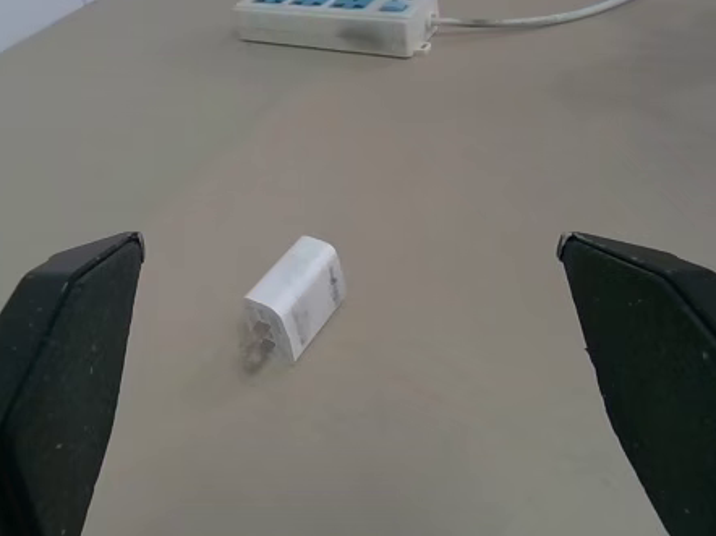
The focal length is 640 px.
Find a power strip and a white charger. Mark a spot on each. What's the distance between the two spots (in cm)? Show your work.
Power strip: at (362, 20), depth ~ 48.5 cm
White charger: at (300, 290), depth ~ 26.9 cm
Offset across the image ~ 18.4 cm
Depth offset = 48.5 - 26.9 = 21.6 cm
Straight-line distance = sqrt(offset across the image**2 + depth offset**2) = sqrt(18.4**2 + 21.6**2) = 28.4 cm
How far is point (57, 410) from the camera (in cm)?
6.9
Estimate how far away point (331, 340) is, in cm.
28.8
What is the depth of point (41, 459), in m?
0.065
